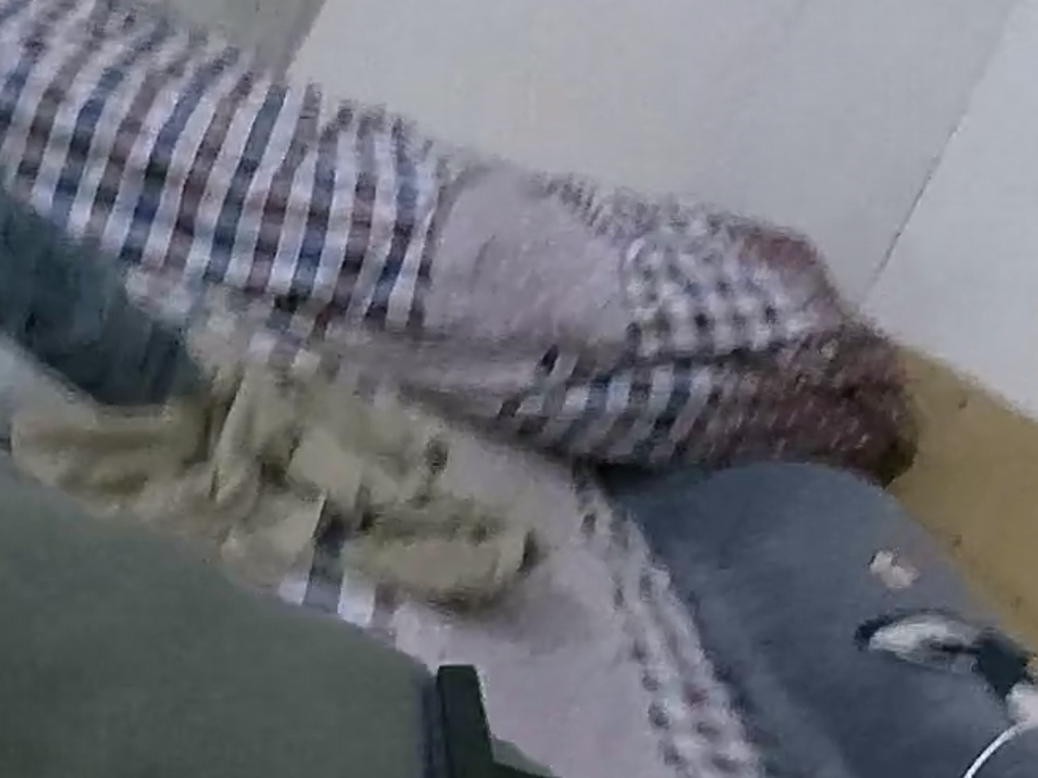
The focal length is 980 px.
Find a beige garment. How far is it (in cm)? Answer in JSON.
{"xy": [259, 465], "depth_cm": 71.5}
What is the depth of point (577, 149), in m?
1.504
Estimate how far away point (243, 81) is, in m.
1.229
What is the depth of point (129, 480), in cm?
61.5
